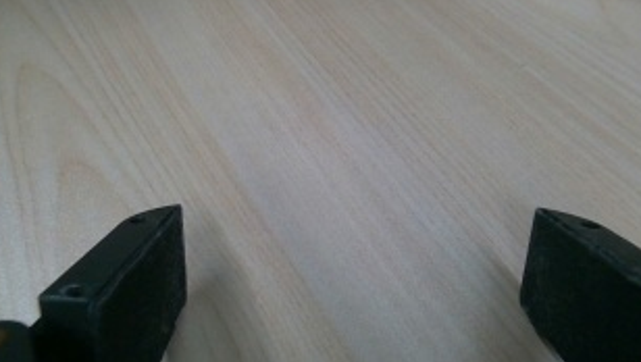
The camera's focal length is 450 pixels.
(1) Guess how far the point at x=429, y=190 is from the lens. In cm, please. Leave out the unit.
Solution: 11.8
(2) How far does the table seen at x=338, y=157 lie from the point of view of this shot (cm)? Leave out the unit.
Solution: 12.3
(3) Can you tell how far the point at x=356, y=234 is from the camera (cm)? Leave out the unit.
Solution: 11.1
